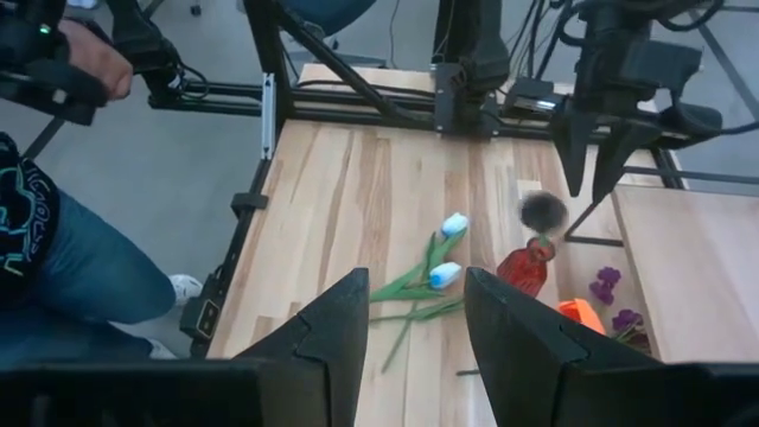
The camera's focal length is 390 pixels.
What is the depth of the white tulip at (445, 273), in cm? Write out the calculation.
Actual size ≈ 5.2 cm
Edge pixels: (429, 284), (459, 264)
Size in the image = √((459 − 429)² + (284 − 264)²) = 36 px
Depth = focal length × actual size ÷ size in the image = 390 × 5.2 ÷ 36 = 56.3 cm
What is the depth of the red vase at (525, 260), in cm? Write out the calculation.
Actual size ≈ 5.2 cm
Edge pixels: (512, 253), (547, 272)
Size in the image = √((547 − 512)² + (272 − 253)²) = 40 px
Depth = focal length × actual size ÷ size in the image = 390 × 5.2 ÷ 40 = 50.7 cm
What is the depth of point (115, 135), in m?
1.850
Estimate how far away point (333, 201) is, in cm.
66.5
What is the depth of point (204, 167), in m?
1.747
